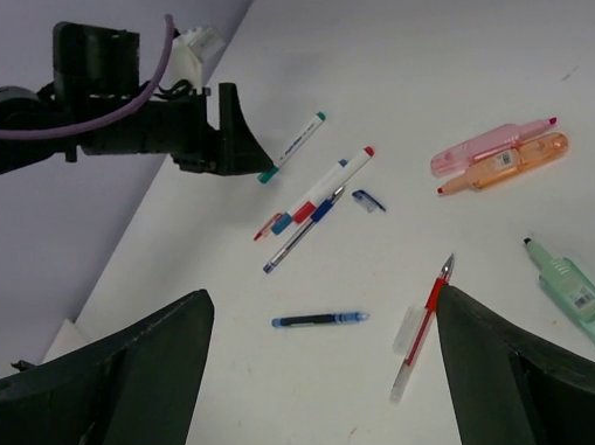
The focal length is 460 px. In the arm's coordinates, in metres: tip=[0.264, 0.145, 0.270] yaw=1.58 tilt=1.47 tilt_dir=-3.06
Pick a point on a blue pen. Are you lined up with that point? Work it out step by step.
Blue pen: pixel (329, 203)
Going straight down, the gripper lands at: (536, 422)
Offset right in the picture ≈ -0.167 m
Offset up in the picture ≈ 0.253 m
Picture right, in the arm's axes = (cos(yaw), sin(yaw)) = (cos(1.58), sin(1.58)) = (-0.009, 1.000)
Picture up, in the arm's axes = (-sin(yaw), cos(yaw)) = (-1.000, -0.009)
Move = offset right × picture right + offset up × picture up = -0.167 × (-0.009, 1.000) + 0.253 × (-1.000, -0.009) = (-0.251, -0.169) m
Target = tip + move = (0.264, 0.145) + (-0.251, -0.169) = (0.013, -0.024) m
Length of the move = √((-0.251)² + (-0.169)²) = 0.303 m
Lined up (within 0.02 m)? 0.303 ≥ 0.02, so no
